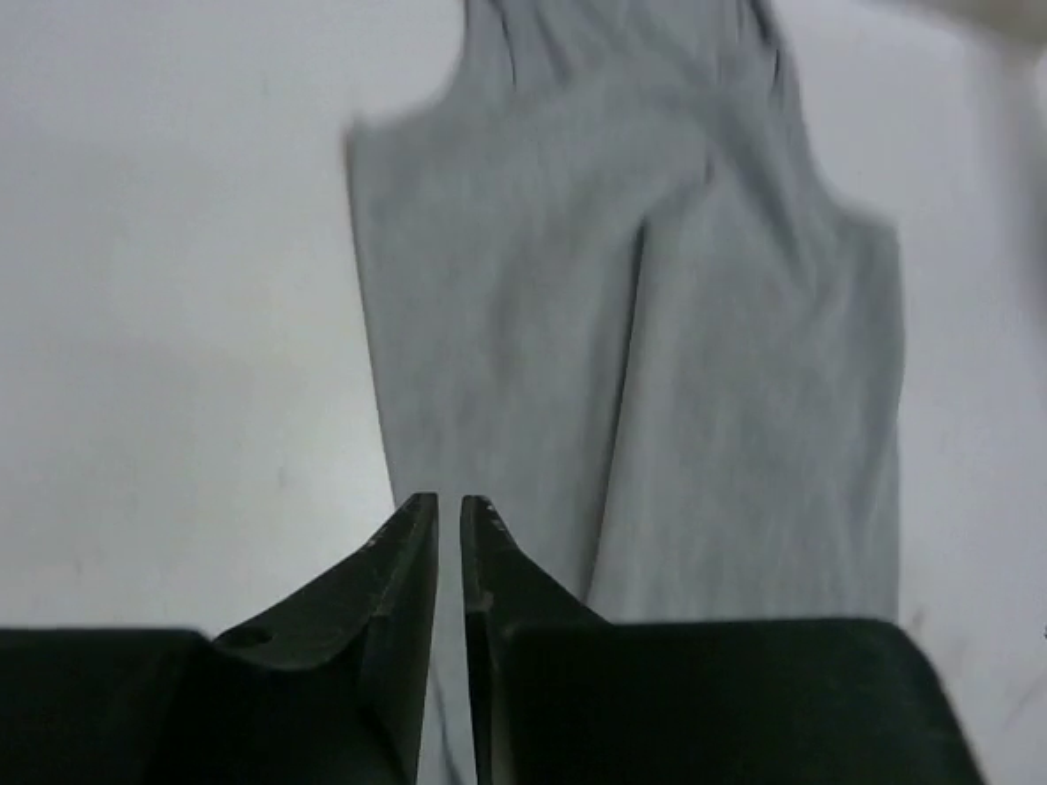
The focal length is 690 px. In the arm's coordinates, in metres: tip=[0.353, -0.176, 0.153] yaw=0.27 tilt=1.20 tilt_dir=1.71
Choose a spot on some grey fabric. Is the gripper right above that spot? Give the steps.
Grey fabric: pixel (635, 327)
Where the gripper would land: (341, 572)
Error right in the image ≈ 0.138 m
Error up in the image ≈ 0.124 m
Image right, in the arm's axes = (cos(yaw), sin(yaw)) = (cos(0.27), sin(0.27)) = (0.964, 0.267)
Image up, in the arm's axes = (-sin(yaw), cos(yaw)) = (-0.267, 0.964)
Move = error right × image right + error up × image up = 0.138 × (0.964, 0.267) + 0.124 × (-0.267, 0.964) = (0.100, 0.156) m
Goal = tip + move = (0.353, -0.176) + (0.100, 0.156) = (0.453, -0.020) m
Length of the move = √(0.100² + 0.156²) = 0.185 m
Lined up (within 0.02 m)? 0.185 ≥ 0.02, so no
